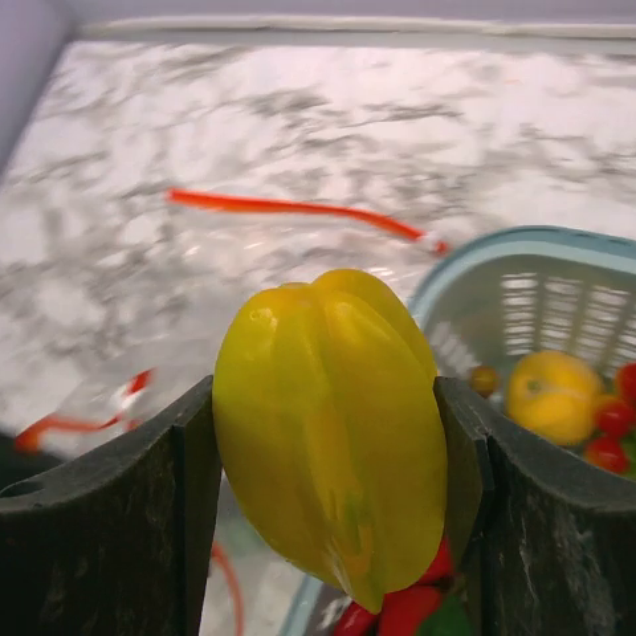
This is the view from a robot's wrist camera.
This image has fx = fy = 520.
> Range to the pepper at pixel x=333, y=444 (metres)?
Looks like 0.114 metres.
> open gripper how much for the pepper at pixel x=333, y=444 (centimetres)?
Around 5.4 centimetres, I'd say.
